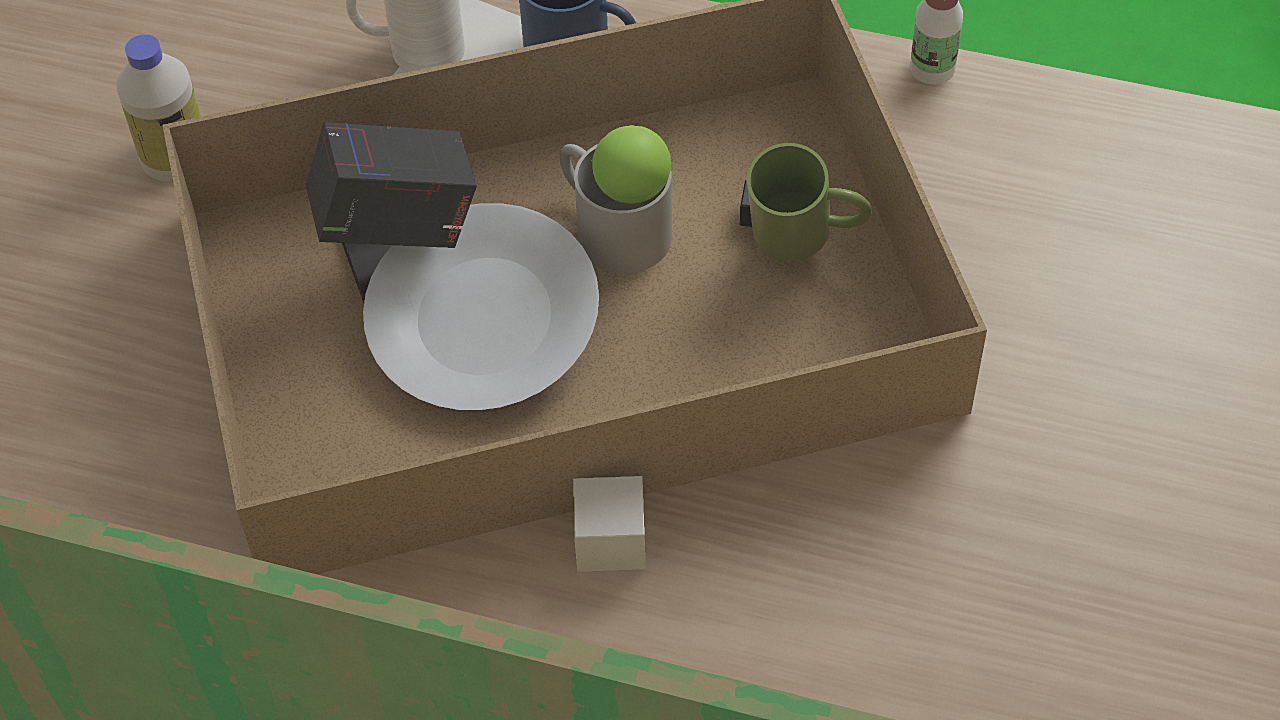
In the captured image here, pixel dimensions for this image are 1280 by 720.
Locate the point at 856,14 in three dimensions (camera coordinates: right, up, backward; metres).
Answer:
(0.319, 0.509, -3.157)

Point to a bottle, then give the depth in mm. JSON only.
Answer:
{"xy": [154, 101], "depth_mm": 1873}

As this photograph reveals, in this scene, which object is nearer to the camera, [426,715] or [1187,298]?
[426,715]

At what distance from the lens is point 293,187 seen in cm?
193.7

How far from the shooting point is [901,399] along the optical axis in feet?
5.722

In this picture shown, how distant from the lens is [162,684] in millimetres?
1485

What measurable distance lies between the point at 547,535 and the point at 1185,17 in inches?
69.96

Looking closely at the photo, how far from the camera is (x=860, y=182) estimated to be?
6.349ft

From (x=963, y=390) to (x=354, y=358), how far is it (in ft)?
1.695

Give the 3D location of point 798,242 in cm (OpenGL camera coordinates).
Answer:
(13.5, 10.0, -182.6)

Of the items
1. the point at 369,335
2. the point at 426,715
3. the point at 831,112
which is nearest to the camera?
the point at 426,715

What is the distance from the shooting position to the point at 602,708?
51.62 inches

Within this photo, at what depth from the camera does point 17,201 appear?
1947mm

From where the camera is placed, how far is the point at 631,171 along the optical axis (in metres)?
1.794

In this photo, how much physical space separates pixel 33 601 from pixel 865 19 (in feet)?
6.514

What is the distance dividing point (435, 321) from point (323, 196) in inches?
5.80

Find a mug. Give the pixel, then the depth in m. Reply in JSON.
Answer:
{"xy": [616, 230], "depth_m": 1.832}

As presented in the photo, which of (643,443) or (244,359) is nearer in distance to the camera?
(643,443)

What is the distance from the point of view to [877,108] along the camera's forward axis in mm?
1838
